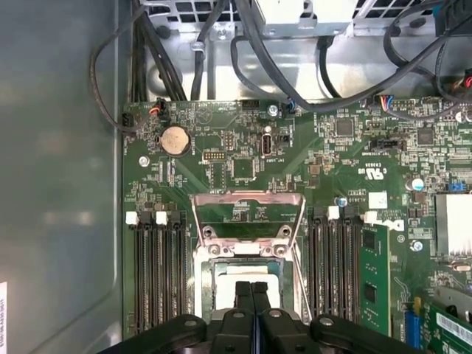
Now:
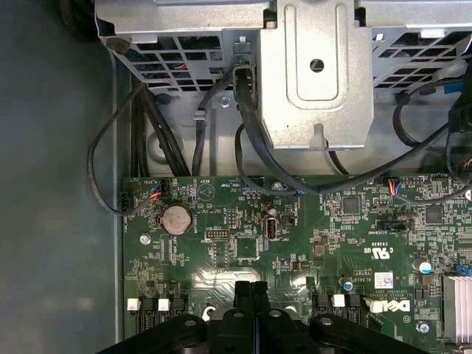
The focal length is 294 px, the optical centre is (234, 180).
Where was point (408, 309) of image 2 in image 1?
[402, 228]
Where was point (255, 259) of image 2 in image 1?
[251, 179]
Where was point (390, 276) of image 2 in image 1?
[384, 196]
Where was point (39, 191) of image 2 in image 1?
[43, 63]
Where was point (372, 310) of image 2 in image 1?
[366, 221]
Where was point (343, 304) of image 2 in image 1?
[337, 216]
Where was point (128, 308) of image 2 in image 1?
[127, 223]
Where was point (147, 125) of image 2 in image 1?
[148, 58]
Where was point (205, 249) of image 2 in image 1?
[202, 170]
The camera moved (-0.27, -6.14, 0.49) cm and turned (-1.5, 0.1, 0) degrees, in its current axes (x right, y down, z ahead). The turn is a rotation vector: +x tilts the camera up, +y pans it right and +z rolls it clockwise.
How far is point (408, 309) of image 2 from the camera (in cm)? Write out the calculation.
Match in image 1: (402, 228)
Lens distortion: small
Without the rotation = (402, 228) rotated by (1.5, -0.1, 0) degrees = (401, 220)
Shift in y = 220 - 309 = -89 px
Pixels from centre = 220 - 180 = 40 px
Depth = (focal length * move down - pixels from centre * move ahead) / shift = (294 * (-6.14) - 40 * 0.49) / (-89) = (-1805.16 - 19.6) / (-89) = -1824.76 / (-89) = 20.5 cm
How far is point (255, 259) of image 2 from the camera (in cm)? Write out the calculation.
Match in image 1: (251, 179)
Lens distortion: small
Without the rotation = (251, 179) rotated by (1.5, -0.1, 0) degrees = (250, 171)
Shift in y = 171 - 259 = -88 px
Pixels from centre = 171 - 180 = -9 px
Depth = (focal length * move down - pixels from centre * move ahead) / shift = (294 * (-6.14) - (-9) * 0.49) / (-88) = (-1805.16 - (-4.41)) / (-88) = -1800.75 / (-88) = 20.5 cm
